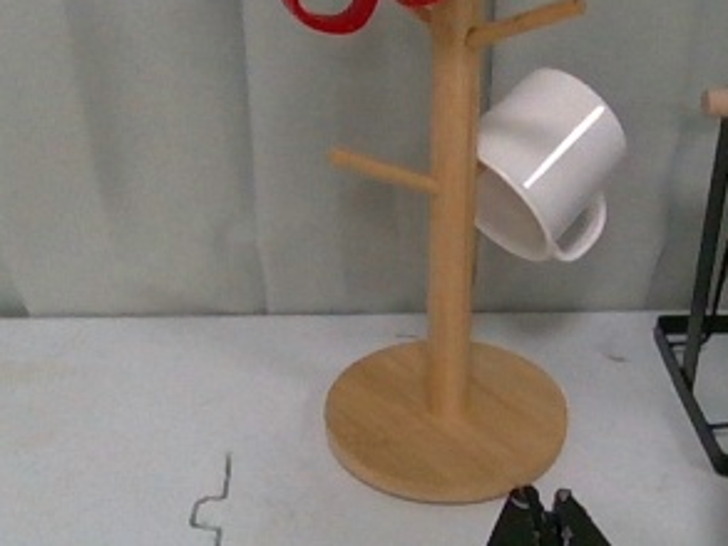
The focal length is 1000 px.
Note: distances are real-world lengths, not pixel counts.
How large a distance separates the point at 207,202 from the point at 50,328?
137mm

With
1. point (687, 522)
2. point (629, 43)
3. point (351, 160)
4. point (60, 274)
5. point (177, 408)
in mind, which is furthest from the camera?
point (60, 274)

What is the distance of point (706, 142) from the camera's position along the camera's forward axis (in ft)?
1.775

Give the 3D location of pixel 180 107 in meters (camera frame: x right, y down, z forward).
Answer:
(-0.096, -0.087, 0.530)

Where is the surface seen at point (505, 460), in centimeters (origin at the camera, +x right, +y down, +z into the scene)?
(7.0, 9.2, 48.2)

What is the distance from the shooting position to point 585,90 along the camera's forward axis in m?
0.466

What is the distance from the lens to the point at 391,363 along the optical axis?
55.0 centimetres

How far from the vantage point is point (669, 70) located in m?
0.512

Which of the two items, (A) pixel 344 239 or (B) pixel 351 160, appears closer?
(B) pixel 351 160

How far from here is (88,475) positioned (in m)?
0.499

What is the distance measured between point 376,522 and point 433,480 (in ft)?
0.109

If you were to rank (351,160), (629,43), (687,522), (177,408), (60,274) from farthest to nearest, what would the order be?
(60,274), (177,408), (629,43), (687,522), (351,160)

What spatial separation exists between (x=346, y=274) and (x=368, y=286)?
1.8cm

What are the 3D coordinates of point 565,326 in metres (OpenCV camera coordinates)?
(0.124, 0.033, 0.605)

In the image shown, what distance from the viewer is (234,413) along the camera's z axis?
1.770 ft

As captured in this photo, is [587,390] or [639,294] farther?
[639,294]

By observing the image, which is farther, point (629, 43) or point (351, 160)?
point (629, 43)

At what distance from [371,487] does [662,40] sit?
0.887 feet

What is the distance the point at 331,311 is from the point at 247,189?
0.104 m

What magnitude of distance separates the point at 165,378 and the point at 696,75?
1.107ft

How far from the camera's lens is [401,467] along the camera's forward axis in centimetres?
47.7

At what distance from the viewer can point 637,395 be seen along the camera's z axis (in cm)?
54.3

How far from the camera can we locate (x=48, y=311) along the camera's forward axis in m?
0.621
